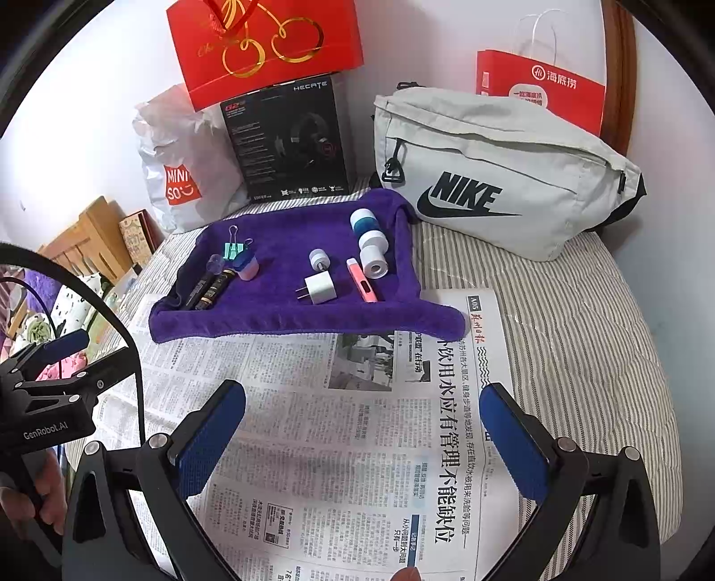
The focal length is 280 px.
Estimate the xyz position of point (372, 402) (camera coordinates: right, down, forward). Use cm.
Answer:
(0.8, 8.9, 23.7)

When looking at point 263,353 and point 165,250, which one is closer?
point 263,353

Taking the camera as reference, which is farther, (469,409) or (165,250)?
(165,250)

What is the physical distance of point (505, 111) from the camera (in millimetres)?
261

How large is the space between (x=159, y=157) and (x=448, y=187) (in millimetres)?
467

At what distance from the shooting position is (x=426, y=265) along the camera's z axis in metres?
0.344

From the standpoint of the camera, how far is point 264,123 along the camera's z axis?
1.241 feet

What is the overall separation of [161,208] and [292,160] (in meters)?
0.308

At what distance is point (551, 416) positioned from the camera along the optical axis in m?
0.197

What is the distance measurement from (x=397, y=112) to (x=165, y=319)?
41.9 centimetres

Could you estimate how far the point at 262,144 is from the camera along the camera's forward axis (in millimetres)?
410

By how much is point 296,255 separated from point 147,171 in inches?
15.87

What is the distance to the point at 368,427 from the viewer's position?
221mm

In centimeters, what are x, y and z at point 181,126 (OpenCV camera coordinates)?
(-31.1, -30.4, 31.9)

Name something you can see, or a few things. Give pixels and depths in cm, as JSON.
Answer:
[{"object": "white charger", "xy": [320, 288], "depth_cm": 29.8}]

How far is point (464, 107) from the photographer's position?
28.0 cm

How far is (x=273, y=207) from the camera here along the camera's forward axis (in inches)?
19.57

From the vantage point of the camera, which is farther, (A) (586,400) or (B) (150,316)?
(B) (150,316)
